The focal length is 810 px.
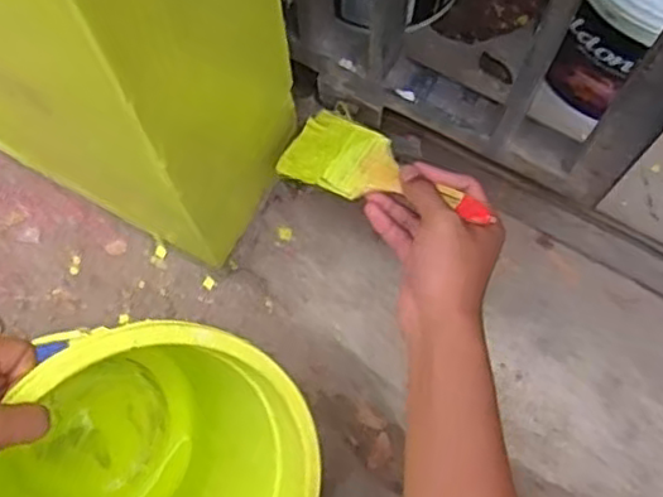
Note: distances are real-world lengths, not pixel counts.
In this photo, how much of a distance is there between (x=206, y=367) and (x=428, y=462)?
0.932ft

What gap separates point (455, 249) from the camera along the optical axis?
0.534 m

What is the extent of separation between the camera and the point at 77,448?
0.668 meters

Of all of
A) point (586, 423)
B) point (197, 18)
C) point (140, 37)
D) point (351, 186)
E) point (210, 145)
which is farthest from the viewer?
point (586, 423)

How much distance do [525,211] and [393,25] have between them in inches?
9.48

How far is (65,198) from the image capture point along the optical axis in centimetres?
78.2

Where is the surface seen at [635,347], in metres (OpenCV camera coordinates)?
(0.267, 0.087, 0.713)

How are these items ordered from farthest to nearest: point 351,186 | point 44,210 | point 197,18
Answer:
point 44,210, point 351,186, point 197,18

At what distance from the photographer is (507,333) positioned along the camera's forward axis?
718mm

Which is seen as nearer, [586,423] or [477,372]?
[477,372]

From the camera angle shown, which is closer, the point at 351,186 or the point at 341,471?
the point at 351,186

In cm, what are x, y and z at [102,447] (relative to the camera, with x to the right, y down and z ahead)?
(-19.0, 16.5, 68.1)

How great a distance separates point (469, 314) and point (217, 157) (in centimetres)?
21.0

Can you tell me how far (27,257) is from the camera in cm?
77.0

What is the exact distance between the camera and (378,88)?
67.0 centimetres

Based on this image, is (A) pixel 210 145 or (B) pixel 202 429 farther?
(B) pixel 202 429

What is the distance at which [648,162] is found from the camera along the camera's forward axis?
0.762 m

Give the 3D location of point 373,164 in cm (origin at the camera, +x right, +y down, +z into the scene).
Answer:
(3.2, -6.5, 62.2)

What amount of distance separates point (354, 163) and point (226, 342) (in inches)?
7.06

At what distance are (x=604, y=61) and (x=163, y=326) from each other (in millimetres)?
428

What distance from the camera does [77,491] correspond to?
2.156ft

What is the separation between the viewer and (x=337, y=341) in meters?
0.740

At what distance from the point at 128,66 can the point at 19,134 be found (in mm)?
398
